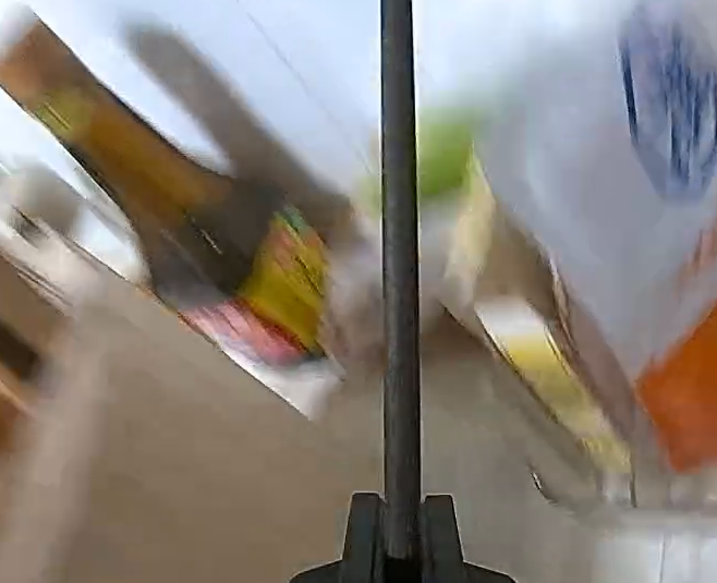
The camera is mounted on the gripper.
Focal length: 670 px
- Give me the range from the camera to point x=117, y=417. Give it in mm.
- 131 mm
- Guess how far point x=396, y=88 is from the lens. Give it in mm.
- 108 mm
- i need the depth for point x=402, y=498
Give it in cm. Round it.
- 10 cm
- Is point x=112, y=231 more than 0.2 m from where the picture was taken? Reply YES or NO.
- YES
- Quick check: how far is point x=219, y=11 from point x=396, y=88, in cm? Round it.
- 20 cm
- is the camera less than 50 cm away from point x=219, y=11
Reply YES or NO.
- YES
